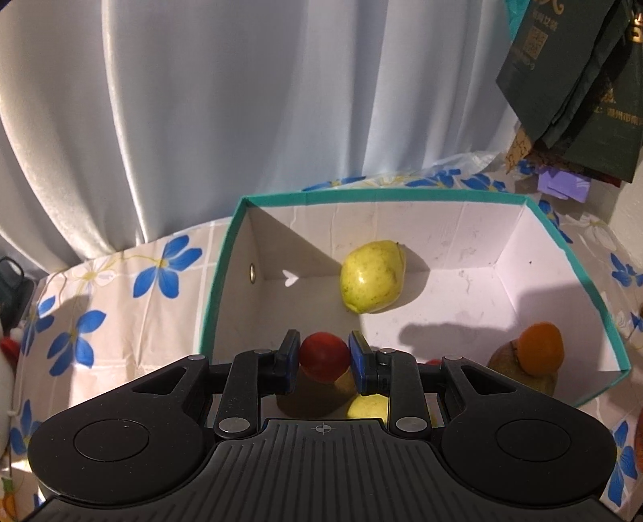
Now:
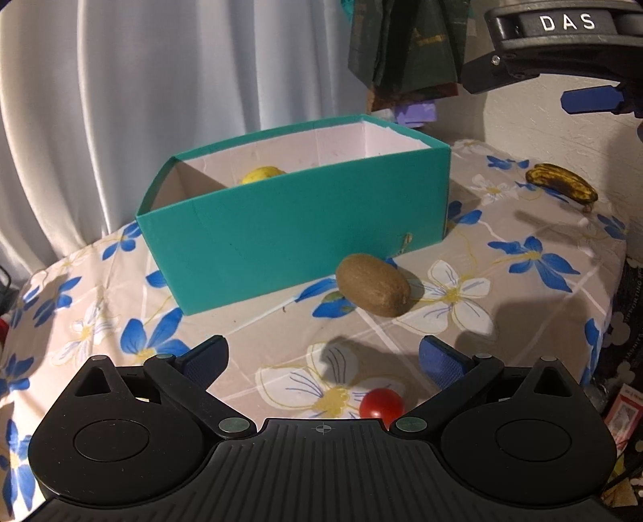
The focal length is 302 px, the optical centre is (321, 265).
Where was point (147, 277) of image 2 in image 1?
hidden
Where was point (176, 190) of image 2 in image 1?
[245, 256]
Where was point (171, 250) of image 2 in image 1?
hidden
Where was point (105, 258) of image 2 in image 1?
[138, 293]
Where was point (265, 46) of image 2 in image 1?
[400, 24]
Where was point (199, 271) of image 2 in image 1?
hidden
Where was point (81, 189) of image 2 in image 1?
[108, 188]
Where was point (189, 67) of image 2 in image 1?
[285, 30]
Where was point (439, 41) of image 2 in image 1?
[633, 124]
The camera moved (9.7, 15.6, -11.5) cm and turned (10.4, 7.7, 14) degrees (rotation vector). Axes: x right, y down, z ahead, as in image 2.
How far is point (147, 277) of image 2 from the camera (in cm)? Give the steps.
Match in image 1: hidden, so can't triangulate
Estimated depth ≈ 32.5 cm
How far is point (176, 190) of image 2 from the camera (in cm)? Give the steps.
Match in image 1: (245, 256)
Lens distortion: too large to triangulate
Estimated depth ≈ 35.4 cm
